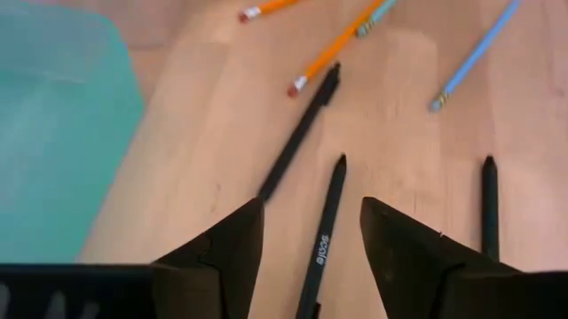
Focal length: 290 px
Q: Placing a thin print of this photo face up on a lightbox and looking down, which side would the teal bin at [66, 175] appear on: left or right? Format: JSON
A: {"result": "left"}
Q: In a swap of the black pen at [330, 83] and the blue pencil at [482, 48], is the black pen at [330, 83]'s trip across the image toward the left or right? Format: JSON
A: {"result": "right"}
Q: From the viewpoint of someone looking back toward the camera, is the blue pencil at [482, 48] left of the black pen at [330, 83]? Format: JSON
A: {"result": "yes"}
